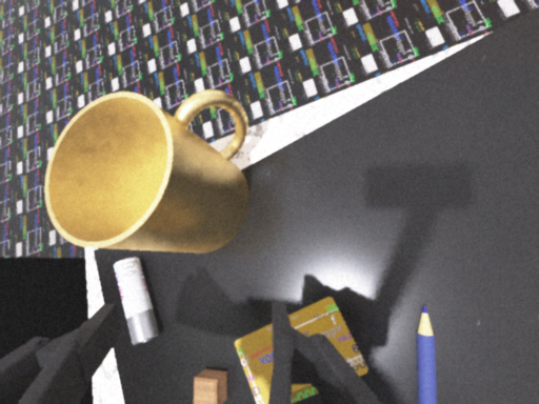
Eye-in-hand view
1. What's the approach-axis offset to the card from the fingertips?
Approximately 4.3 cm.
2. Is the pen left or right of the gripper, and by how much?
It comes to 13.7 cm to the right.
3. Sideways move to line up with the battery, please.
Around 7.1 cm to the left.
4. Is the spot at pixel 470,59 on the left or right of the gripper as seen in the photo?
The spot at pixel 470,59? right.
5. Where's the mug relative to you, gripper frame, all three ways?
Move 7.1 cm to the left, 6.2 cm up and 9.6 cm forward.
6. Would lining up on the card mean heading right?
yep
